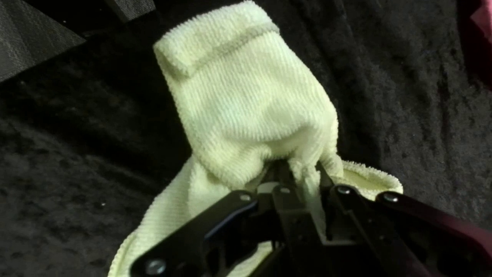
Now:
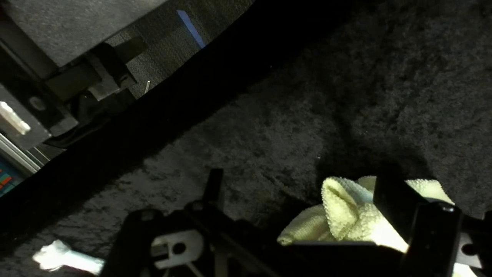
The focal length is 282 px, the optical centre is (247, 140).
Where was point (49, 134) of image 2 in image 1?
out of view
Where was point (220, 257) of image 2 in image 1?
on the gripper
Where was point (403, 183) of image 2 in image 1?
on the gripper
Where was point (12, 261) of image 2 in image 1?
out of view
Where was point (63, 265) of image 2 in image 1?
out of view
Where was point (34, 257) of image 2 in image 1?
out of view
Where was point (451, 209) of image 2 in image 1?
on the gripper
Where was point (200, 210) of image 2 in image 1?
on the gripper
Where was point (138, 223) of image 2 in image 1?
on the gripper
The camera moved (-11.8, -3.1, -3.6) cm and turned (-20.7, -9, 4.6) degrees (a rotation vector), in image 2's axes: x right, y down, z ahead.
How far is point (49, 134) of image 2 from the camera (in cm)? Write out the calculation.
Same point in image 1: out of view, so can't triangulate
Depth by eye ~ 15.8 cm
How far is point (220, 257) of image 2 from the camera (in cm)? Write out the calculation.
Same point in image 1: it moves with the camera, so can't triangulate
Depth by eye ~ 9.4 cm
